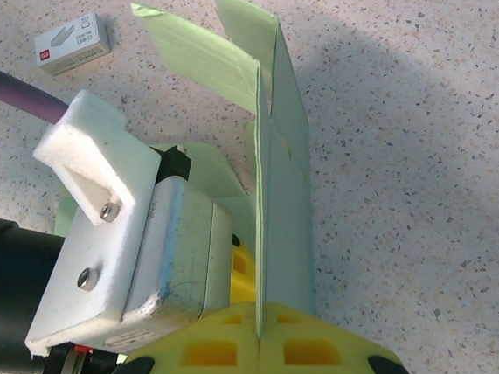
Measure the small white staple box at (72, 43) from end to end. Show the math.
Actual size: about 6.0 cm
Opposite edges: (36, 59), (105, 30)
Size in the image = sqrt((105 - 36)^2 + (59 - 30)^2) = 75 px
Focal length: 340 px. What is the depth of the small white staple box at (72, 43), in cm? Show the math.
Distance = focal length * actual size / size in the image = 340 * 6.0 / 75 = 27.2 cm
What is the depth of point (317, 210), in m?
0.213
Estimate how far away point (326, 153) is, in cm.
22.1
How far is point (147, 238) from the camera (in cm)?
9.7
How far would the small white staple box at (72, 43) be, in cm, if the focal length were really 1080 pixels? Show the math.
Distance = focal length * actual size / size in the image = 1080 * 6.0 / 75 = 86.4 cm
